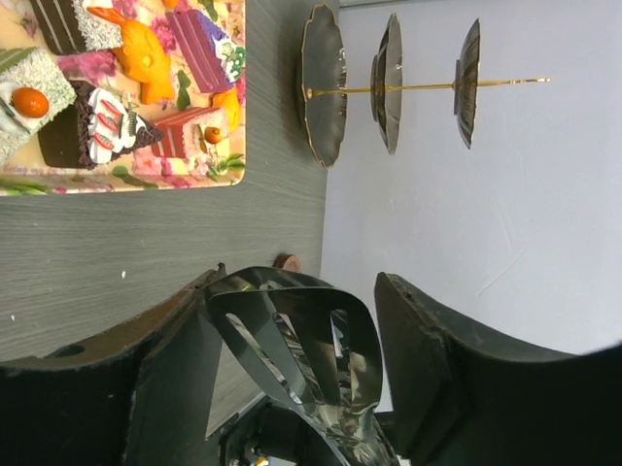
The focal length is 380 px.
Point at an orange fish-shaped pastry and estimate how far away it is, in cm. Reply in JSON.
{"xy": [143, 58], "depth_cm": 26.0}
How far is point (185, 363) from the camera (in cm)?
9.6
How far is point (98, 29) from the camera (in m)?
0.21
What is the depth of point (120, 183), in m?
0.26
